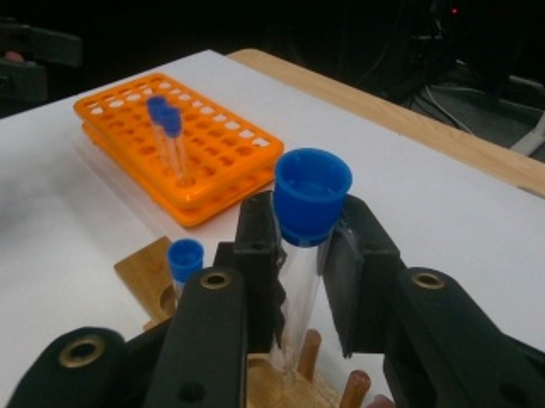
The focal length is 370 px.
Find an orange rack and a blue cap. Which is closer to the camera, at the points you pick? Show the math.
Orange rack: at (232, 150), depth ~ 35.5 cm
Blue cap: at (184, 252), depth ~ 16.7 cm
Depths: 16.7 < 35.5
Closer: blue cap
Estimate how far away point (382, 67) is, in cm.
158.0
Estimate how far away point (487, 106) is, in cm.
176.7
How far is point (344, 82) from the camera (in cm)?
169.5
